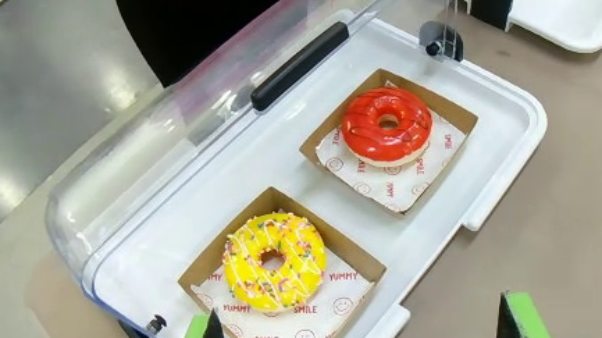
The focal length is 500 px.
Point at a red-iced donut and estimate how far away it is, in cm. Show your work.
Position in the image: (385, 124)
Opposite edges: (342, 127), (430, 127)
Apparent span = 430 - 342 = 88 px
Physical span ≈ 8.9 cm
Depth = focal length × physical span / apparent span = 500 × 8.9 / 88 = 50.6 cm
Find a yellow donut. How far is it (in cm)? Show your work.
Position in the image: (284, 235)
Opposite edges: (223, 262), (324, 262)
Apparent span = 324 - 223 = 101 px
Physical span ≈ 9.1 cm
Depth = focal length × physical span / apparent span = 500 × 9.1 / 101 = 45.0 cm
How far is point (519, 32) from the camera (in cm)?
62.9
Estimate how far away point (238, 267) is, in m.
0.430
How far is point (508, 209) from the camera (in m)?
0.488
